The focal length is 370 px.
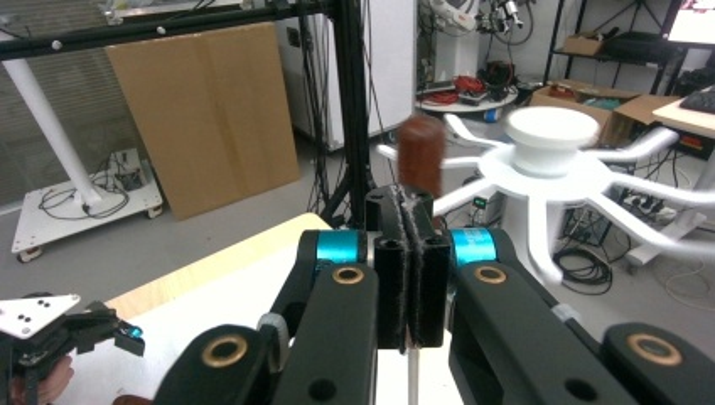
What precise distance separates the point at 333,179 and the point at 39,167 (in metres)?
1.716

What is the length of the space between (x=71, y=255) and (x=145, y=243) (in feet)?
1.151

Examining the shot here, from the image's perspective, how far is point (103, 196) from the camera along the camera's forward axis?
2.012m

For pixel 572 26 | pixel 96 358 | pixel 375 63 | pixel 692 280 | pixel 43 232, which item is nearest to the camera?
pixel 96 358

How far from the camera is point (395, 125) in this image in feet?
8.540

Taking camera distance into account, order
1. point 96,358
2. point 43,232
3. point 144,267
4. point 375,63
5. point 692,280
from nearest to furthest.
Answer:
point 96,358 < point 692,280 < point 144,267 < point 43,232 < point 375,63

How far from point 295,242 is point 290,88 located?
6.049 feet

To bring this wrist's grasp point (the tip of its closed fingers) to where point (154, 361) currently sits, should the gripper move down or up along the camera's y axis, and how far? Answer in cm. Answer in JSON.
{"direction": "down", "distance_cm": 23.2}

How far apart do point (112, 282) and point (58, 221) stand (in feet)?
1.961

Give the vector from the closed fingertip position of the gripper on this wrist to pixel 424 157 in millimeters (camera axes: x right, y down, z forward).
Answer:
(14, -22, 16)

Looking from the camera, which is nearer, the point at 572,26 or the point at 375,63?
the point at 375,63

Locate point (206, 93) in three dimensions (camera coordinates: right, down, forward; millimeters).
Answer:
(-719, -512, 1736)

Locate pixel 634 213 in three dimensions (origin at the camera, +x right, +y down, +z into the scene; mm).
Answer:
(1302, 57, 1709)

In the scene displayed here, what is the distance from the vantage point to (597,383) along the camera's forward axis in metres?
0.046

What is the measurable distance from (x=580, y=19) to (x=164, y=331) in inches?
124.50

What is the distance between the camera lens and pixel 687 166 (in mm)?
2068

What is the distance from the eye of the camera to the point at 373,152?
251.0 centimetres

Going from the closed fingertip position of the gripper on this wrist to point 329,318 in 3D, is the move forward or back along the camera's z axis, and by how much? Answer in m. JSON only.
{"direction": "back", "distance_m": 0.055}

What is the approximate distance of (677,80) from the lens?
2.196m

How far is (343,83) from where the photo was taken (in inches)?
54.76

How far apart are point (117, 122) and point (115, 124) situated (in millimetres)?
15

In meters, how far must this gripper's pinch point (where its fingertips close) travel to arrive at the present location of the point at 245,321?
0.549

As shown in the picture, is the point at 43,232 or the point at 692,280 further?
the point at 43,232

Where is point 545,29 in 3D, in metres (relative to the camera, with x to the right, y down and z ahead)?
(1.431, -1.311, 2.778)

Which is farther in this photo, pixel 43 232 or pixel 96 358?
pixel 43 232

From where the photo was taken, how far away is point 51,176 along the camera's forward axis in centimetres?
217.7

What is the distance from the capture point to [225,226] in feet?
6.113
